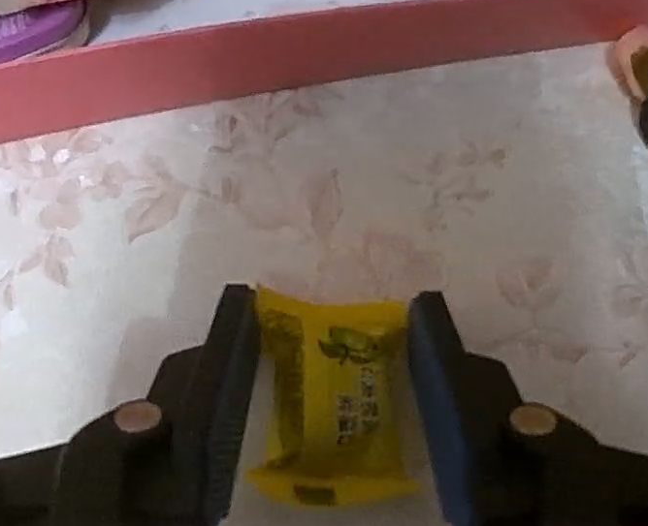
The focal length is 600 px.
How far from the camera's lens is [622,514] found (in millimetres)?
69

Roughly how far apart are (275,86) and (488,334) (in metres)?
0.09

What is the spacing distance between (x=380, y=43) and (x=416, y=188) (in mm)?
40

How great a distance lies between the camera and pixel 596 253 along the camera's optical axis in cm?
14.6

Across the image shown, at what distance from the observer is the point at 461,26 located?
0.15 meters

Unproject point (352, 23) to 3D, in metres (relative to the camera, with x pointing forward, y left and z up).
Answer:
(0.136, -0.007, 0.058)

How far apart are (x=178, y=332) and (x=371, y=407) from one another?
4.5cm

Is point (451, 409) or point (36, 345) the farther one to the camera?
point (36, 345)

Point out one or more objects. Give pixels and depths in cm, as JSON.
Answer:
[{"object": "yellow candy packet", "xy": [331, 403], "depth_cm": 11.6}, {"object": "pink tray", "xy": [254, 72], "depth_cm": 14.5}]

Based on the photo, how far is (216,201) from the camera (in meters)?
0.14

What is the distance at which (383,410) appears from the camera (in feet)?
0.39

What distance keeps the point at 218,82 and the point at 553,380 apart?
0.366 feet

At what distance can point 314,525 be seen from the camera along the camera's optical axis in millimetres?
116

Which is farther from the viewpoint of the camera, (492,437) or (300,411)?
(300,411)

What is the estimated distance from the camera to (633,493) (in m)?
0.07

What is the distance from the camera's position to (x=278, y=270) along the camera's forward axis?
5.43 inches

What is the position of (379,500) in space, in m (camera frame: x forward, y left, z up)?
(0.119, -0.012, -0.051)
